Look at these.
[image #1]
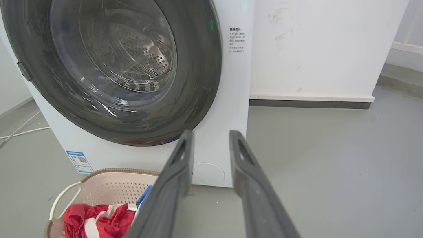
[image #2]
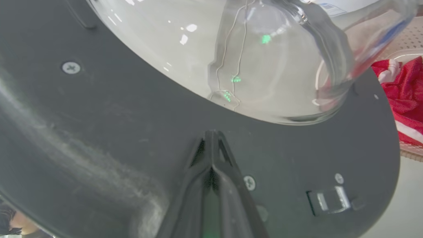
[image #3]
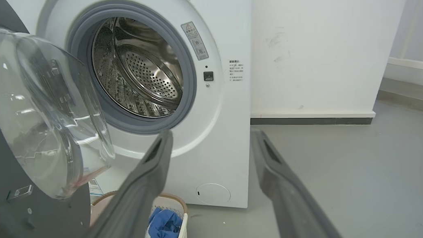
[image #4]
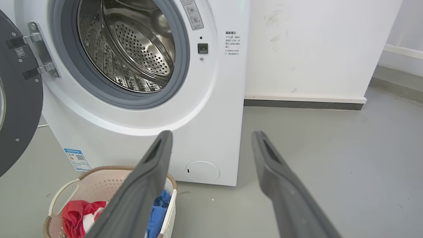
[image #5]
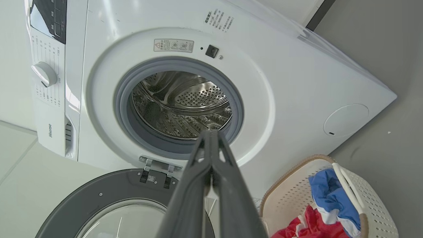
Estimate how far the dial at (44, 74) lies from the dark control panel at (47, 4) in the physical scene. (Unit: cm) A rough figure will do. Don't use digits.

Fifteen centimetres

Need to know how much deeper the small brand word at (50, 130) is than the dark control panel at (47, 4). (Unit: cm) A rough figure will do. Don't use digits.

Twenty centimetres

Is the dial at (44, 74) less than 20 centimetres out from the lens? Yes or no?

No

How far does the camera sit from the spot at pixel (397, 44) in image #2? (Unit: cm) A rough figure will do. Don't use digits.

Forty-three centimetres

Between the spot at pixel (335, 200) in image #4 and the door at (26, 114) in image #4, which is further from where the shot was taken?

The spot at pixel (335, 200) in image #4

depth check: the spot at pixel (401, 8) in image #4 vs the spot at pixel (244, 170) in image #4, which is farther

The spot at pixel (401, 8) in image #4

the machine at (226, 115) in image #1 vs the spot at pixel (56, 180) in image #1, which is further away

The spot at pixel (56, 180) in image #1

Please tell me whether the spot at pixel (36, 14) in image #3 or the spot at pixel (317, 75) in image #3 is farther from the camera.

The spot at pixel (317, 75) in image #3

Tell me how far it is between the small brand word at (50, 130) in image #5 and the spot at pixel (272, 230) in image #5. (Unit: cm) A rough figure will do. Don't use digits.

Seventy-one centimetres

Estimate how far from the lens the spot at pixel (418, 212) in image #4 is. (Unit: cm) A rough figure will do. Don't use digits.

Sixty-one centimetres

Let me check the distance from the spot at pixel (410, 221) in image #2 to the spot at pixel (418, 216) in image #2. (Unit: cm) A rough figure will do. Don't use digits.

Two centimetres

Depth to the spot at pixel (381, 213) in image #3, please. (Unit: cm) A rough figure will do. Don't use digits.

Sixty-four centimetres

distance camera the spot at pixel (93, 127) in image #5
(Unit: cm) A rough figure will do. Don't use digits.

Fifty-three centimetres

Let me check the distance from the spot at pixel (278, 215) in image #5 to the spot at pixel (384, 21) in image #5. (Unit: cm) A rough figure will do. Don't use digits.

Sixty-eight centimetres

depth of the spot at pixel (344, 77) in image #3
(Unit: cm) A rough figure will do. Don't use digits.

Ninety-eight centimetres

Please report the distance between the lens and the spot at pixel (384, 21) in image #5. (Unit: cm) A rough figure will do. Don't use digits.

Sixty-one centimetres

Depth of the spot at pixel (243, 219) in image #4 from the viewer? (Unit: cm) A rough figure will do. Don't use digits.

Sixty-one centimetres

